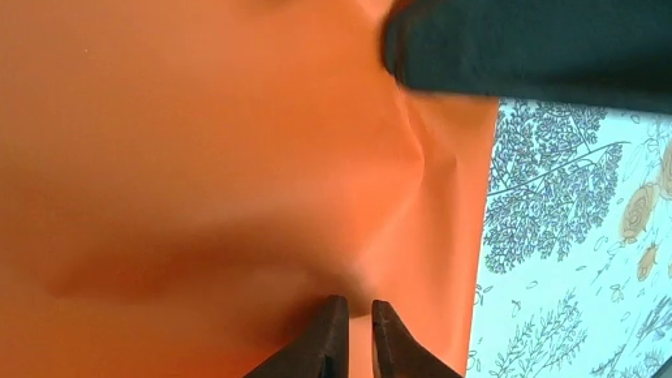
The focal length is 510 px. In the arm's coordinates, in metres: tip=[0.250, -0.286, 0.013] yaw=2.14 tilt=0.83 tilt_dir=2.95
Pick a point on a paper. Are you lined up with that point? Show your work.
Paper: at (137, 125)
Spot straight below the gripper: (354, 306)
Gap right in the picture ≈ -0.054 m
Gap up in the picture ≈ 0.055 m
Picture right, in the arm's axes = (cos(yaw), sin(yaw)) = (cos(2.14), sin(2.14)) = (-0.539, 0.842)
Picture up, in the arm's axes = (-sin(yaw), cos(yaw)) = (-0.842, -0.539)
Move = gap right × picture right + gap up × picture up = -0.054 × (-0.539, 0.842) + 0.055 × (-0.842, -0.539) = (-0.017, -0.075) m
Target = tip + move = (0.250, -0.286) + (-0.017, -0.075) = (0.233, -0.361) m
Distance to move = √((-0.017)² + (-0.075)²) = 0.077 m
Lined up (within 0.02 m)? 0.077 ≥ 0.02, so no
